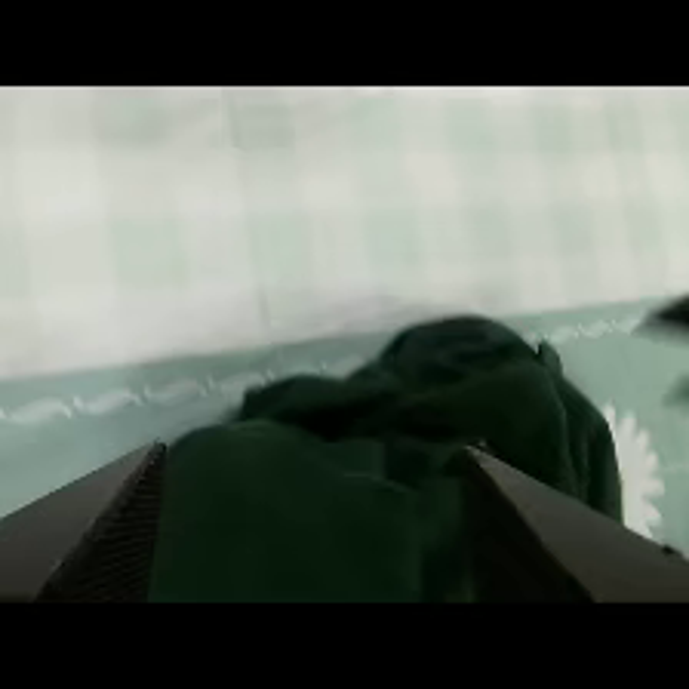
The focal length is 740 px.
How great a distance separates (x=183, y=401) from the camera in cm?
38.1

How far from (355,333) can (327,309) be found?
0.074 feet

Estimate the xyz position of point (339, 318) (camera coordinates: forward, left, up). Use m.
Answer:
(0.432, -0.011, 0.022)

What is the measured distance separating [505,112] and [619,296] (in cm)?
15.9

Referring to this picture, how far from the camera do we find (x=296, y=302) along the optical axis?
420 millimetres

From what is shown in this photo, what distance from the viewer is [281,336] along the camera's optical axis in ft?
1.355

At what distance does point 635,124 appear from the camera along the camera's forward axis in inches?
22.92

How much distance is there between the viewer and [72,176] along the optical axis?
0.372 meters

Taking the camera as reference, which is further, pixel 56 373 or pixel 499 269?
pixel 499 269

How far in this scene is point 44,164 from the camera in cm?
36.6

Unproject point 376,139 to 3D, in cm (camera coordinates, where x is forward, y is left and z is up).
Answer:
(46.3, -3.5, 13.6)

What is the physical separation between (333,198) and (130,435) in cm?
18.4

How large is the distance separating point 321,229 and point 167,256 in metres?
0.096

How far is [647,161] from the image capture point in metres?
0.583

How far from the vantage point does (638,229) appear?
0.567 meters

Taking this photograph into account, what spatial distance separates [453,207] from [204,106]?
0.173m

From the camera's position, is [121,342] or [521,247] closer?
[121,342]

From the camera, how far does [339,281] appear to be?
0.436 metres

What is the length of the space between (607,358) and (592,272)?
64 mm

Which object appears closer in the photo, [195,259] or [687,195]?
[195,259]

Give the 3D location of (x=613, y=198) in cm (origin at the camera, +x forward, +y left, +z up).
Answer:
(55.8, -22.1, 12.0)
